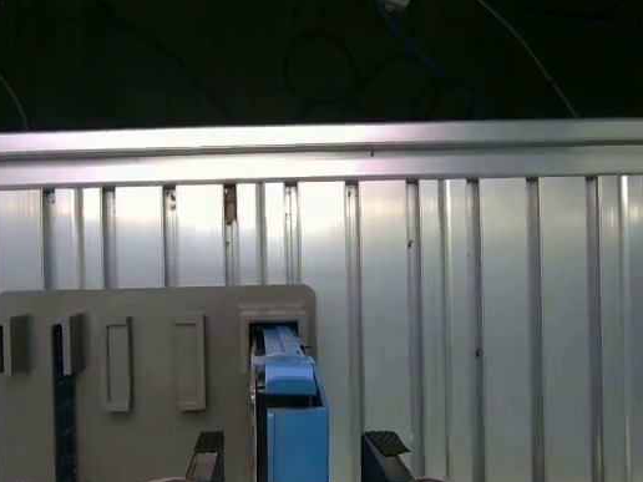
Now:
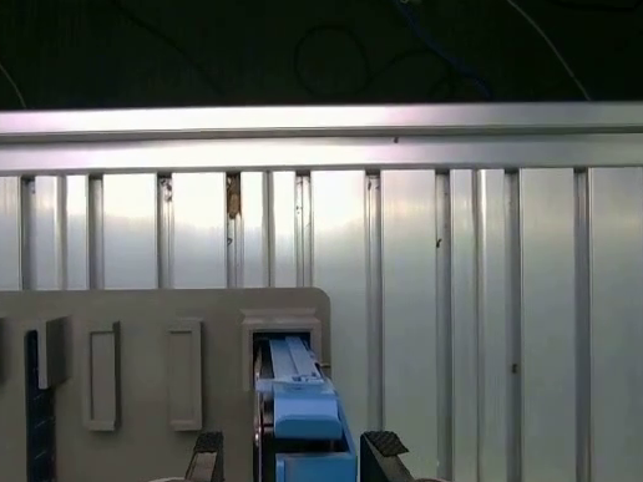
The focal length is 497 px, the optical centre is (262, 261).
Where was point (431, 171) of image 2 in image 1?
[402, 181]
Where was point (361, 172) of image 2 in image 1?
[342, 183]
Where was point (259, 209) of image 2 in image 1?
[253, 216]
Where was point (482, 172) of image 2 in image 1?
[447, 182]
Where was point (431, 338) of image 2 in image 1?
[404, 327]
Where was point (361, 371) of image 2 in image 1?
[344, 357]
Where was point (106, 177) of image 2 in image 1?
[118, 189]
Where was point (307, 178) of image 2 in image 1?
[294, 188]
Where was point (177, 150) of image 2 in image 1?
[180, 164]
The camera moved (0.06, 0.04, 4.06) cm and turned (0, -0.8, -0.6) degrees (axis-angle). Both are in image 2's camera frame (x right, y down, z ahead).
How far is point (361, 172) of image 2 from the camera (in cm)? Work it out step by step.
Same point in image 1: (342, 183)
Lens distortion: small
With the camera's turn undone = (342, 183) rotated by (0, 0.8, 0.6) degrees = (350, 184)
Disparity in y = 184 − 172 = 12 px
Pixels from centre = 184 − 261 = -77 px
Depth = (focal length × move down − pixels from centre × move ahead) ÷ disparity = (497 × 0.04 − (-77) × 4.06) ÷ 12 = (19.88 − (-312.62)) ÷ 12 = 332.5 ÷ 12 = 27.7 cm
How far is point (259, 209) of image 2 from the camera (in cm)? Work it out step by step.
Same point in image 1: (253, 216)
Lens distortion: small
With the camera's turn undone = (253, 216) rotated by (0, 0.8, 0.6) degrees = (260, 216)
Disparity in y = 216 − 209 = 7 px, too small to triangulate
Depth by eye ≈ 28.6 cm
